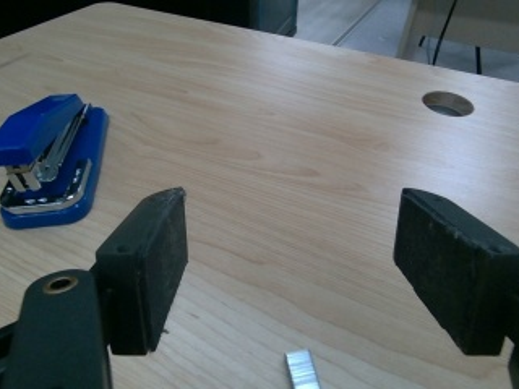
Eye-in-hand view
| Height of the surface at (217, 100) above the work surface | 0.00 metres |
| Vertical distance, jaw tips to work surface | 0.10 metres |
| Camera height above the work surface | 0.18 metres |
